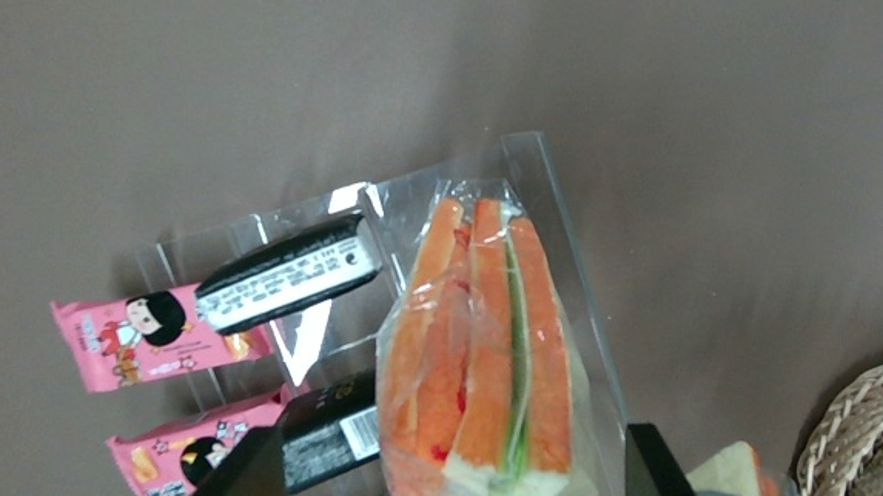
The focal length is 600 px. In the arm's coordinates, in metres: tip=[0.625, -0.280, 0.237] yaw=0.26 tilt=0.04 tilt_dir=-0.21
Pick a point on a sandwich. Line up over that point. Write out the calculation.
Sandwich: pixel (483, 367)
Where the gripper would land: (459, 431)
Error right in the image: about 0.006 m
Error up in the image: about 0.015 m
Image right, in the arm's axes = (cos(yaw), sin(yaw)) = (cos(0.26), sin(0.26)) = (0.966, 0.257)
Image up, in the arm's axes = (-sin(yaw), cos(yaw)) = (-0.257, 0.966)
Move = error right * image right + error up * image up = 0.006 * (0.966, 0.257) + 0.015 * (-0.257, 0.966) = (0.002, 0.016) m
Goal = tip + move = (0.625, -0.280) + (0.002, 0.016) = (0.627, -0.264) m
Length of the move = sqrt(0.002^2 + 0.016^2) = 0.016 m
Lined up to begin with (within 0.02 m)? 0.016 < 0.02, so yes
